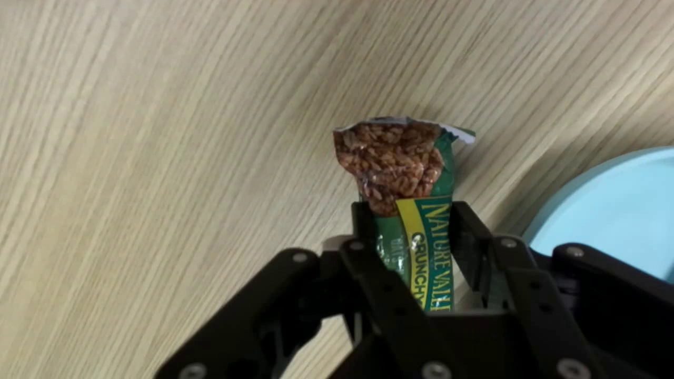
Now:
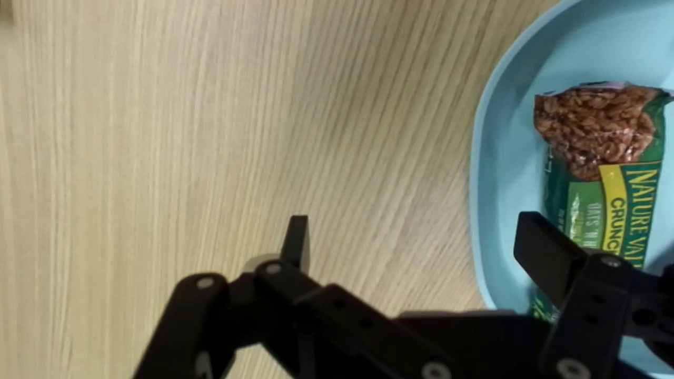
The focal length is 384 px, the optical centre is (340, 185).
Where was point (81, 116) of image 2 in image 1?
[98, 119]
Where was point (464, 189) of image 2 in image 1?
hidden
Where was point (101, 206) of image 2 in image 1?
[86, 228]
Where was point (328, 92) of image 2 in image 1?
hidden
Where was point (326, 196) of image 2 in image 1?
hidden
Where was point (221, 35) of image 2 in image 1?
[322, 86]
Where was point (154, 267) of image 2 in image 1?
[135, 308]
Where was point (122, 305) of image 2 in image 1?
[73, 343]
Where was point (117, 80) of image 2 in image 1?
[166, 93]
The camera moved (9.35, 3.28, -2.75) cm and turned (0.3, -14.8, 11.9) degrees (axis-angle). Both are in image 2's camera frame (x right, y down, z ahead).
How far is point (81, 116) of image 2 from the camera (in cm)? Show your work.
In image 1: (98, 119)
Lens distortion: small
With the camera's turn undone = (98, 119) rotated by (-0.3, 14.8, -11.9) degrees = (212, 164)
Disparity in x = 212 − 81 = 131 px
Pixels from centre = 212 − 340 = -128 px
Depth = (focal length × move right − pixels from centre × move ahead) / disparity = (384 × 9.35 − (-128) × (-2.75)) / 131 = (3590.4 − 352) / 131 = 3238.4 / 131 = 24.7 cm
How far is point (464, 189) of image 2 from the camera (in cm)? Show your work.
In image 1: hidden, so can't triangulate
Estimated depth ≈ 20.8 cm
